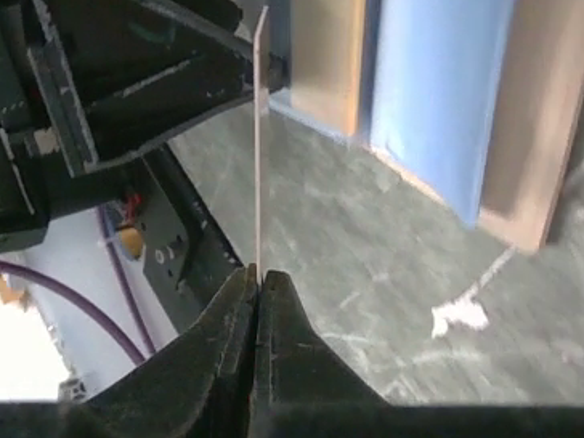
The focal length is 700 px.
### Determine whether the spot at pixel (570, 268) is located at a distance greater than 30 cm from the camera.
Nope

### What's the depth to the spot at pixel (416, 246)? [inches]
10.4 in

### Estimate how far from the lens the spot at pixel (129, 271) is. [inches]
22.3 in

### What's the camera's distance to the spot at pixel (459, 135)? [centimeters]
21.0 cm

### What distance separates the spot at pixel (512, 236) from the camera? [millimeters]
222 mm

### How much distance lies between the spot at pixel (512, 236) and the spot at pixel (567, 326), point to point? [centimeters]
3.2 cm

